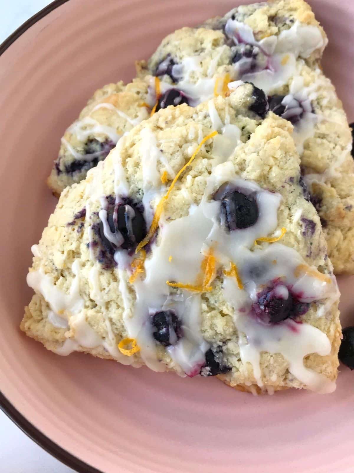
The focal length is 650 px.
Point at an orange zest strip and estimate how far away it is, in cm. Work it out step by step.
Position in the image: (167, 194)
Opposite edges: (135, 252), (213, 131)
Apparent size = sqrt((213 - 135)^2 + (252 - 131)^2) = 144 px
Physical size ≈ 4.4 cm
Depth = focal length * physical size / apparent size = 650 * 4.4 / 144 = 19.9 cm
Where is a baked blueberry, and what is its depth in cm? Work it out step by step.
Position in the image: (278, 305)
Opposite edges: (253, 304), (309, 306)
Apparent size = sqrt((309 - 253)^2 + (306 - 304)^2) = 56 px
Physical size ≈ 1.7 cm
Depth = focal length * physical size / apparent size = 650 * 1.7 / 56 = 19.7 cm
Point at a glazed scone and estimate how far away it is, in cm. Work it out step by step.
Position in the image: (193, 254)
Opposite edges: (44, 233), (334, 278)
Apparent size = sqrt((334 - 44)^2 + (278 - 233)^2) = 293 px
Physical size ≈ 9.2 cm
Depth = focal length * physical size / apparent size = 650 * 9.2 / 293 = 20.4 cm
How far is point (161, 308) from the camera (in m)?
0.202
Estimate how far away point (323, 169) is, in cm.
22.6
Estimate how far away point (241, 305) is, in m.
0.199
